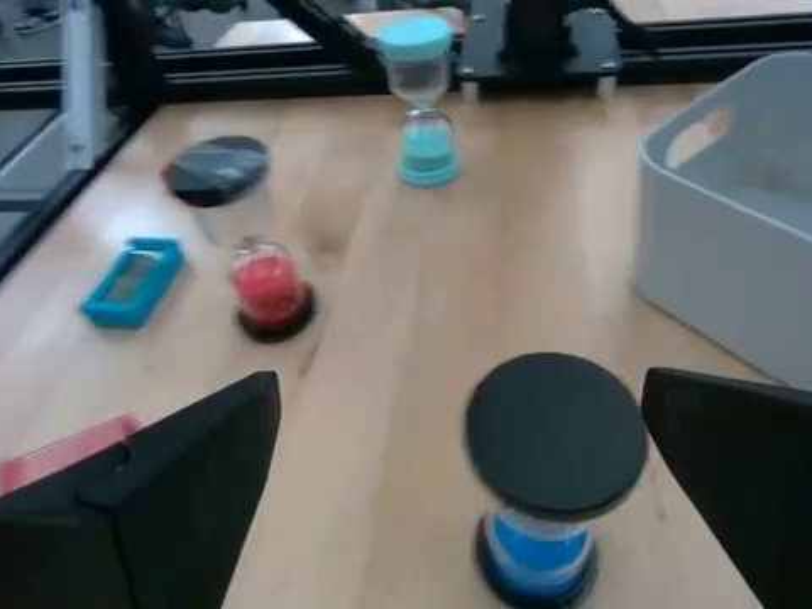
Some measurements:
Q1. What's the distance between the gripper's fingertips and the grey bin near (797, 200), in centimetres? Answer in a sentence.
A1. The distance separating the grey bin near (797, 200) from the fingertips is 31.1 cm.

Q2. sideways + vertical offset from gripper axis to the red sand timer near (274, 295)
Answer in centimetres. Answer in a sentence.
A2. In the gripper's own frame, pointing the fingers straight at the red sand timer near (274, 295) calls for a shift of 8.4 cm left and 4.1 cm down.

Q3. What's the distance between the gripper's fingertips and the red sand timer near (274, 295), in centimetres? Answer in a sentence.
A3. The distance separating the red sand timer near (274, 295) from the fingertips is 19.8 cm.

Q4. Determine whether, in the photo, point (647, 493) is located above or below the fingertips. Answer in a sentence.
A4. In the photo, point (647, 493) is below the fingertips.

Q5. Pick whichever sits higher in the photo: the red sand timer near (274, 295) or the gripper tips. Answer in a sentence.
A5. In the photo, the red sand timer near (274, 295) appears higher than the gripper tips.

